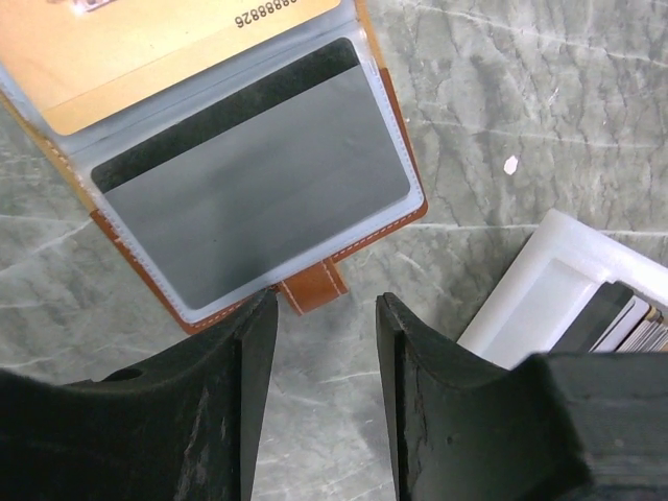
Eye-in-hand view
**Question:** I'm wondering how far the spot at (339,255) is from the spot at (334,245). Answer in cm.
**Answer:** Approx. 0.5 cm

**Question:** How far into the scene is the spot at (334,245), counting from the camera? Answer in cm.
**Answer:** Approx. 14.4 cm

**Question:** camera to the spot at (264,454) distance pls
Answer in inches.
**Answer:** Approx. 7.9 in

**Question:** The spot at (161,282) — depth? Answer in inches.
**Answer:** Approx. 5.3 in

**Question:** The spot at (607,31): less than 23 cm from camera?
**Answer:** Yep

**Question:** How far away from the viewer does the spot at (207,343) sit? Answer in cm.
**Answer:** Approx. 9.5 cm

